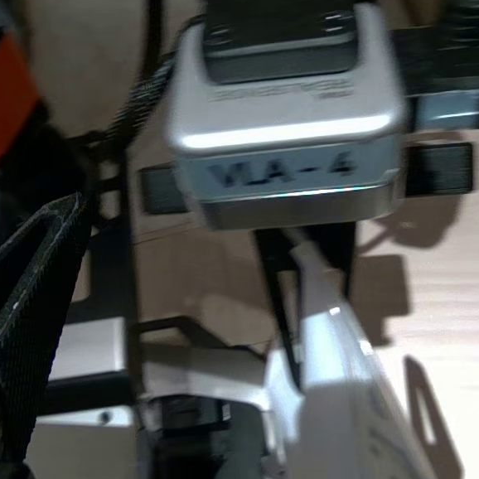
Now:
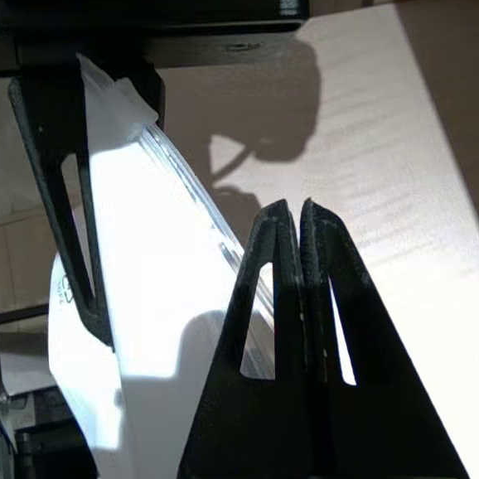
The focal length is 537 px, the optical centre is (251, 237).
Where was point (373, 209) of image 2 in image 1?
out of view
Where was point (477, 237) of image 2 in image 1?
out of view
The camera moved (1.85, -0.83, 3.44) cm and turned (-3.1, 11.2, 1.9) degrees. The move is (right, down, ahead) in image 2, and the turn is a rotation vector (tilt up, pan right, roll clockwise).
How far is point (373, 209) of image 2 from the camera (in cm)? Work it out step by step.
Same point in image 1: out of view, so can't triangulate
Depth by eye ≈ 33.1 cm
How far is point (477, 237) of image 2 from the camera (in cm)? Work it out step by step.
Same point in image 1: out of view, so can't triangulate
Depth by eye ≈ 32.4 cm
